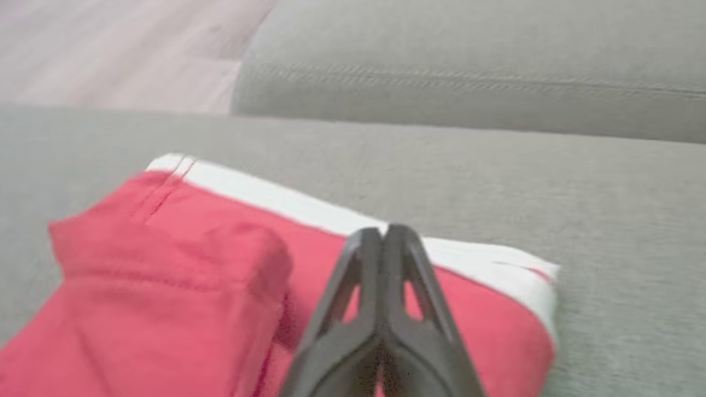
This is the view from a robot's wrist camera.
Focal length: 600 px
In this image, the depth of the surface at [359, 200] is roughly 10.8 inches.
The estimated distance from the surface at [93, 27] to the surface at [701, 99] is 55.2 inches.
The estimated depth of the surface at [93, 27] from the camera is 57.3 inches.
